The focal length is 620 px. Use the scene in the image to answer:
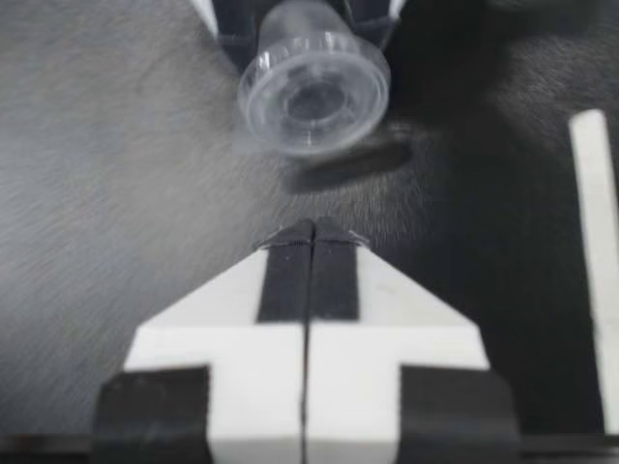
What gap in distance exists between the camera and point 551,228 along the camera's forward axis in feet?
0.561

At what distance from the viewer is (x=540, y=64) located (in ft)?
0.591

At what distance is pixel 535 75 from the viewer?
0.590 ft

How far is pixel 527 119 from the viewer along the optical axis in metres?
0.178

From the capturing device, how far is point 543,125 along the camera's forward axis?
177 mm
